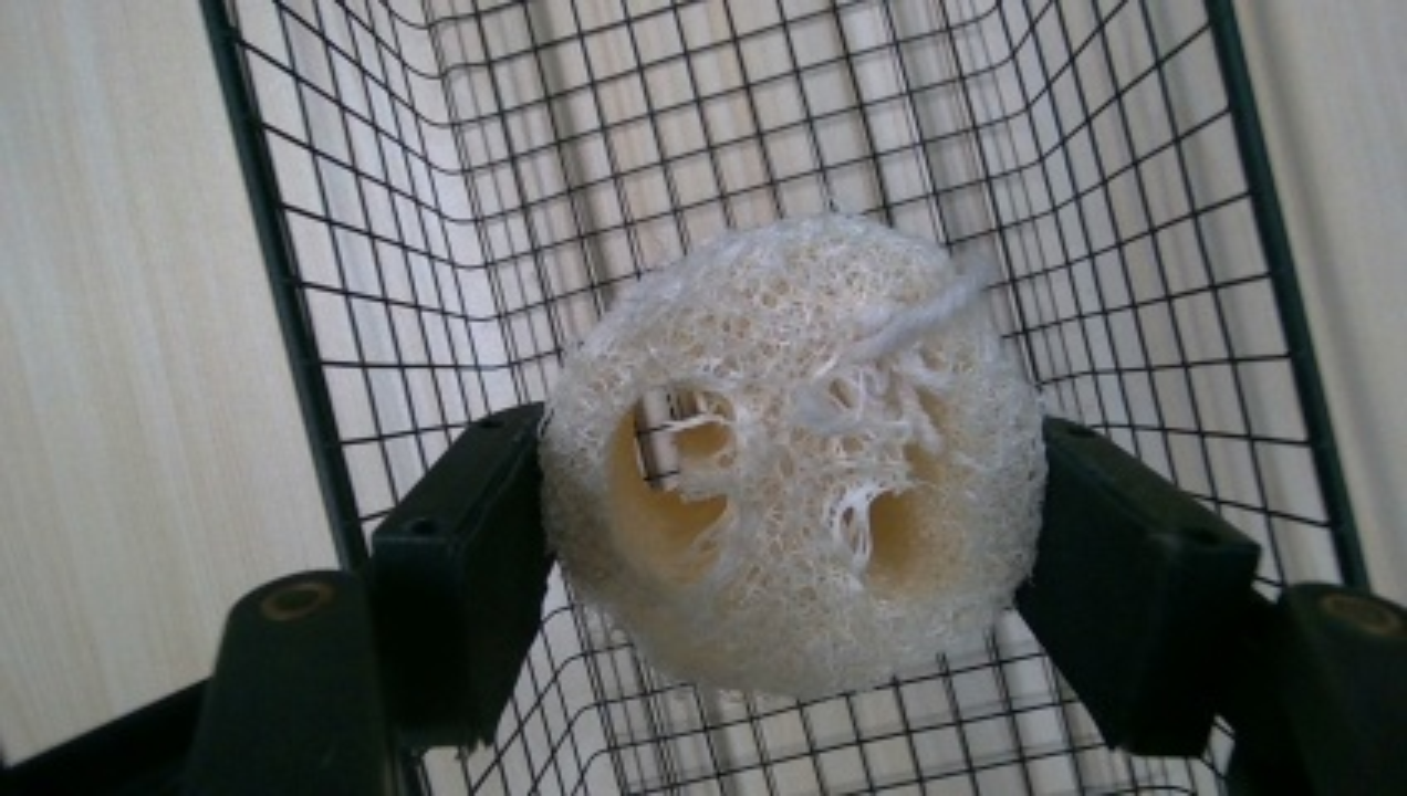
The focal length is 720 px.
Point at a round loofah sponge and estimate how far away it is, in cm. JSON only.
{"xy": [824, 552], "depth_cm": 7.4}
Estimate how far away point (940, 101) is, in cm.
18.0
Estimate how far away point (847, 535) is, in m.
0.07
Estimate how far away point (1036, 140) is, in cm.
17.5
